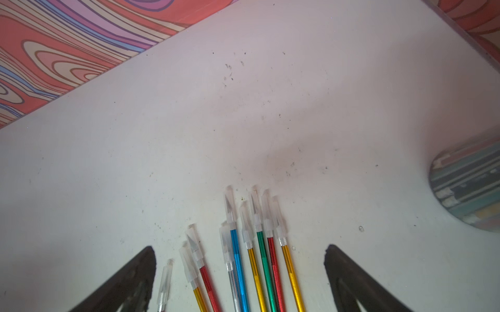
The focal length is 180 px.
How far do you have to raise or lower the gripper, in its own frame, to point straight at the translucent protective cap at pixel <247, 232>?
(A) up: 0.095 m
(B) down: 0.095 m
(B) down: 0.095 m
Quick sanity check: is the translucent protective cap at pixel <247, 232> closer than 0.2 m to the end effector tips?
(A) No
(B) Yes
(B) Yes
